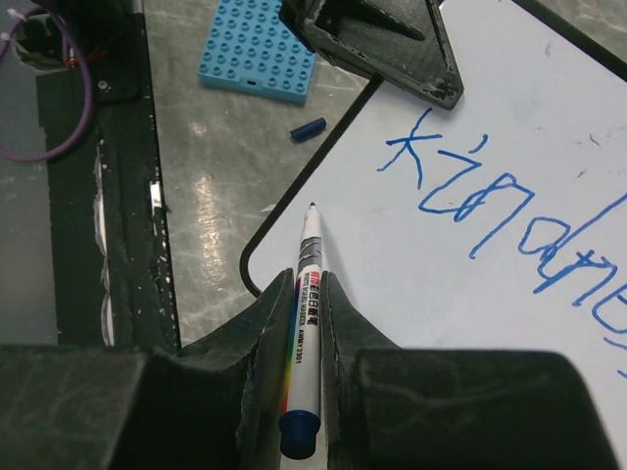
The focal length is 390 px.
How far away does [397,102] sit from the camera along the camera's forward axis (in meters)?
0.203

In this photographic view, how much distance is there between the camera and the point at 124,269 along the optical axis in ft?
1.315

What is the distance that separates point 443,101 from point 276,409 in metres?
0.158

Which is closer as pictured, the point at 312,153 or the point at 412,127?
the point at 412,127

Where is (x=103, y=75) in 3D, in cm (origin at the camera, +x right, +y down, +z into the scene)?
(-25.2, -18.2, 44.0)

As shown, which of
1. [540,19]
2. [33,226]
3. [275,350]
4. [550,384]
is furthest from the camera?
[33,226]

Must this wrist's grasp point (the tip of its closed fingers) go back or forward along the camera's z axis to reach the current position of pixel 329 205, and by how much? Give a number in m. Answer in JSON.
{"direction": "forward", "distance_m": 0.073}

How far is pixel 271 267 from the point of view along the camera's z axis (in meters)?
0.239

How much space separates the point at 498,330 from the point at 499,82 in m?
0.127

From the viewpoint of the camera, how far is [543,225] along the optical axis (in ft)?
0.627

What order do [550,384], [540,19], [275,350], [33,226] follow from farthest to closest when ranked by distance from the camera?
[33,226]
[540,19]
[275,350]
[550,384]

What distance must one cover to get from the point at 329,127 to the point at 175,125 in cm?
17.6

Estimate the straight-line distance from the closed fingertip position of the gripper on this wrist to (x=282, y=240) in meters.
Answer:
0.088

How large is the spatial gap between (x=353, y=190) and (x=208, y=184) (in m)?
0.254

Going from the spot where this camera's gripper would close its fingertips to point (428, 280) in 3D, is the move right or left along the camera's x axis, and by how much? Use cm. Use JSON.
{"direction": "right", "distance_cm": 6.4}

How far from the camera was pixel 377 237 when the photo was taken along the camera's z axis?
21.7 centimetres

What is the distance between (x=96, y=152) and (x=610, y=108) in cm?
45.9

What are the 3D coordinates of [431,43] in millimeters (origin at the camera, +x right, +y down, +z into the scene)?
(53, -92, 185)

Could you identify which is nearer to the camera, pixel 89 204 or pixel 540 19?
pixel 540 19

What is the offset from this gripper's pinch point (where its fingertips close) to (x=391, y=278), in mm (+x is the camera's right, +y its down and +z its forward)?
(45, 7, 68)

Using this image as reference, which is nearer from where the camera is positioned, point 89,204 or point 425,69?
point 425,69

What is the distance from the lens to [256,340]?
8.3cm

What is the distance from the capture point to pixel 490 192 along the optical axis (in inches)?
7.76

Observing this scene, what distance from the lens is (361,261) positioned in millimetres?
221

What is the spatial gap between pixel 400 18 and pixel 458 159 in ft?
0.246

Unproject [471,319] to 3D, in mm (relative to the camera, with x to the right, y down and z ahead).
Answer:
(80, 46, 204)

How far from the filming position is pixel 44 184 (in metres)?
0.415
